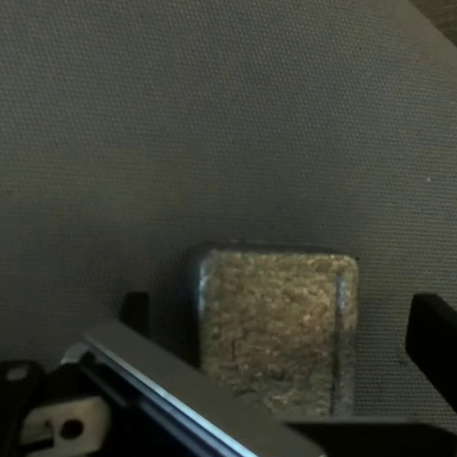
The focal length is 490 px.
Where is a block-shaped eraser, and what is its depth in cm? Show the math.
Pixel: (279, 312)
Opposite edges: (198, 332), (355, 336)
Size in the image = sqrt((355 - 198)**2 + (336 - 332)**2) = 157 px
Physical size ~ 4.9 cm
Depth = focal length * physical size / size in the image = 490 * 4.9 / 157 = 15.3 cm
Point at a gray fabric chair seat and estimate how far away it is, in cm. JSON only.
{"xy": [80, 133], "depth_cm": 15.4}
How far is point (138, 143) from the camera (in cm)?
15.7
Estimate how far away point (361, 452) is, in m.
0.083
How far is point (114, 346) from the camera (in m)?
0.111
